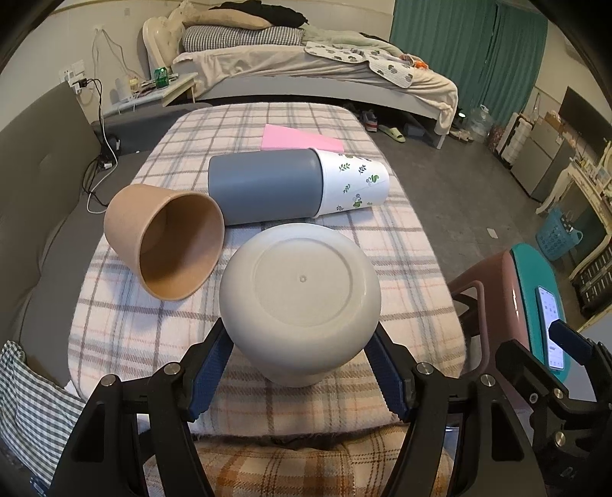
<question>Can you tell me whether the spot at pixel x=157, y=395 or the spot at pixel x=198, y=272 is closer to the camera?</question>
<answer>spot at pixel x=157, y=395</answer>
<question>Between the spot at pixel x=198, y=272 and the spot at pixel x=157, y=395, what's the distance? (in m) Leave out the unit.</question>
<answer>0.153</answer>
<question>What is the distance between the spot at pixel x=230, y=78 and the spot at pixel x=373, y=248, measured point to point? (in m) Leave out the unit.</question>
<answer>1.499</answer>
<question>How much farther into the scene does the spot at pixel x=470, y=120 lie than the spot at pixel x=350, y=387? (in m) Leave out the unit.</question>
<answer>1.666</answer>
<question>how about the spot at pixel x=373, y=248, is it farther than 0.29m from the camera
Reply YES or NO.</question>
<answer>NO</answer>
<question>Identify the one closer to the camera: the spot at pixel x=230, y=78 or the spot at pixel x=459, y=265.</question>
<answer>spot at pixel x=459, y=265</answer>
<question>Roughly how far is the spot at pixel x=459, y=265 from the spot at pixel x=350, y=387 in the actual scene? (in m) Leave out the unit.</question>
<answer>0.990</answer>
